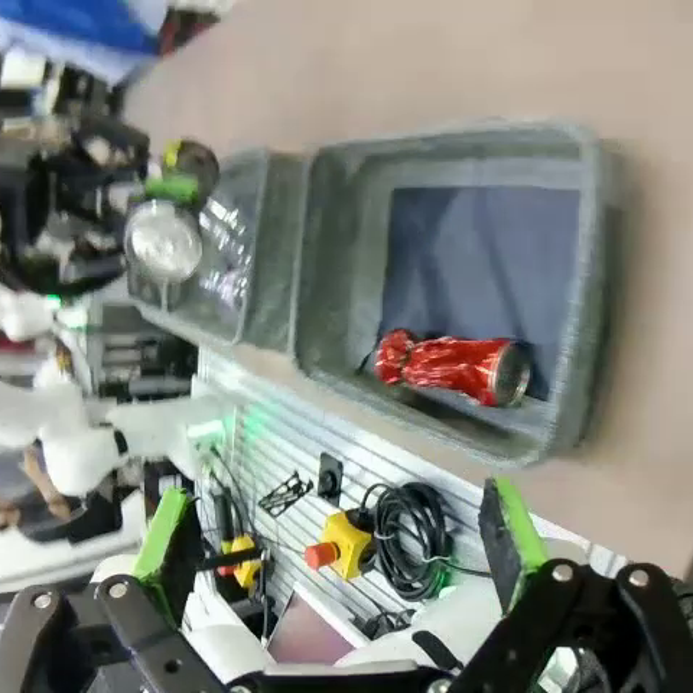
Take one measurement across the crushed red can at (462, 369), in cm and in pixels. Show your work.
True size ≈ 13.2 cm
Endpoints: (375, 362), (531, 375)
Size in pixels = √((531 − 375)² + (375 − 362)²) = 157 px
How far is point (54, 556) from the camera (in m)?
3.27
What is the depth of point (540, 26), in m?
0.35
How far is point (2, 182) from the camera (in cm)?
31.1
